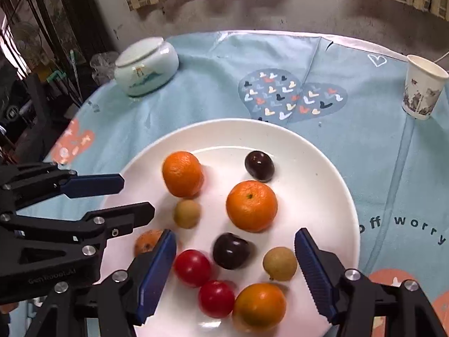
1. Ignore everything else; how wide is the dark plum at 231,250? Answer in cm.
Something like 3.2 centimetres.
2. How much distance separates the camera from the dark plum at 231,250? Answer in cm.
I'd estimate 16.4 centimetres.
